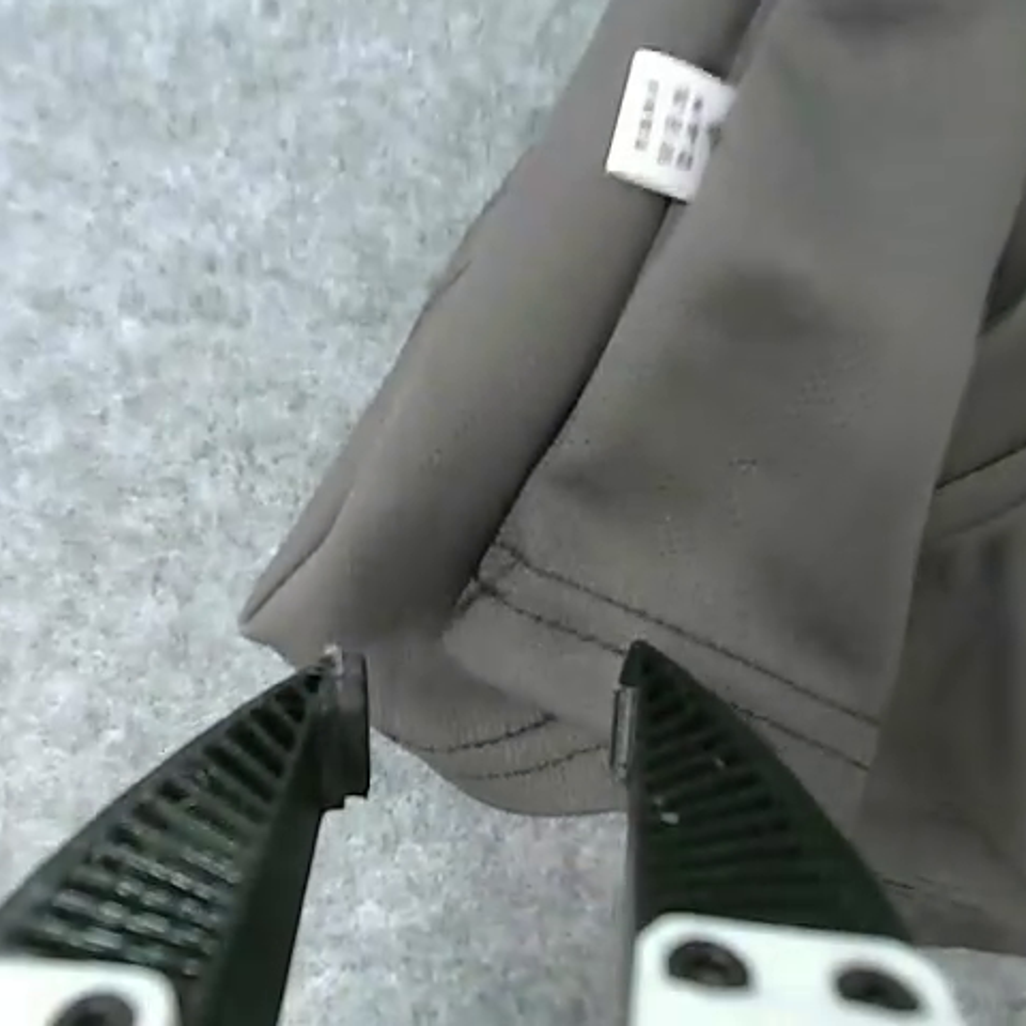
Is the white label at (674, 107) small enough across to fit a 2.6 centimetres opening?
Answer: yes
